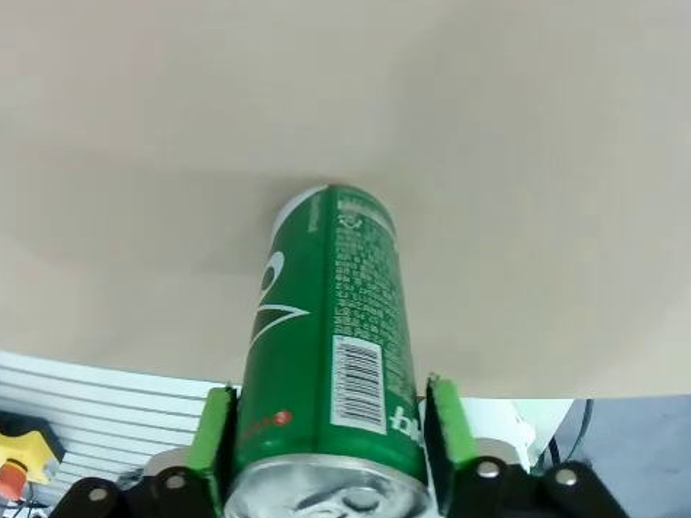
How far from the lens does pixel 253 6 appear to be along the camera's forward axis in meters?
0.172

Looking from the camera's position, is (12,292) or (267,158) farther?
(12,292)

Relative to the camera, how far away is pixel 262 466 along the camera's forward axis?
0.101m

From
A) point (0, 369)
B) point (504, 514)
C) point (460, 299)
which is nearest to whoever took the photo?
point (504, 514)

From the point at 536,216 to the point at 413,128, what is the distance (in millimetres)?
69

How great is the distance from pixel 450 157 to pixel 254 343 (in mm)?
114

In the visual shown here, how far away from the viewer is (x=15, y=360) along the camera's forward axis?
0.486 m

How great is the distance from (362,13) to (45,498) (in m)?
0.806

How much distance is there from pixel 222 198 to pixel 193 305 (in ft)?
0.211

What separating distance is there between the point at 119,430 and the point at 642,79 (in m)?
0.585

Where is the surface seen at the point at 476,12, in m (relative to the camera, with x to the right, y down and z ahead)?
(0.048, -0.088, 0.172)

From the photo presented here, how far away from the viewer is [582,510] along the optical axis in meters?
0.090

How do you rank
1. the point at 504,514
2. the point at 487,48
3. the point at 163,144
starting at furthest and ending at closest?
the point at 163,144 > the point at 487,48 > the point at 504,514

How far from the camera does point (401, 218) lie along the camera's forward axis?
22.2cm

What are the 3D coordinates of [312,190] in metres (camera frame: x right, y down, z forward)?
(-0.013, -0.028, 0.212)

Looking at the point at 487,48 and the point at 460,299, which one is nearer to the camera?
the point at 487,48

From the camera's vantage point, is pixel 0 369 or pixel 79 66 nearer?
pixel 79 66

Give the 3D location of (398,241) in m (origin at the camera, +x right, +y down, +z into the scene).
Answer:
(0.023, -0.008, 0.229)

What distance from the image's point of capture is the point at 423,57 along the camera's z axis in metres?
0.183

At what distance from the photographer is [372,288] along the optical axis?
5.82 inches

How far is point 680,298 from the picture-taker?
248mm

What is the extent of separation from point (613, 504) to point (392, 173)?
0.494 feet

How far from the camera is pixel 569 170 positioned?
0.208 metres
